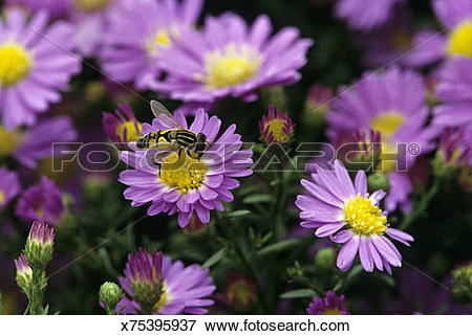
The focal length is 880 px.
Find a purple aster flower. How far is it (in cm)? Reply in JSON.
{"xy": [232, 60], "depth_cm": 18.6}
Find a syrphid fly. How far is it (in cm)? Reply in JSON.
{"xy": [172, 136], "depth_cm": 14.2}
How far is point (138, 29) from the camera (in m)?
0.204
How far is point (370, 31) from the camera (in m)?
0.221
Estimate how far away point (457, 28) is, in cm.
20.2
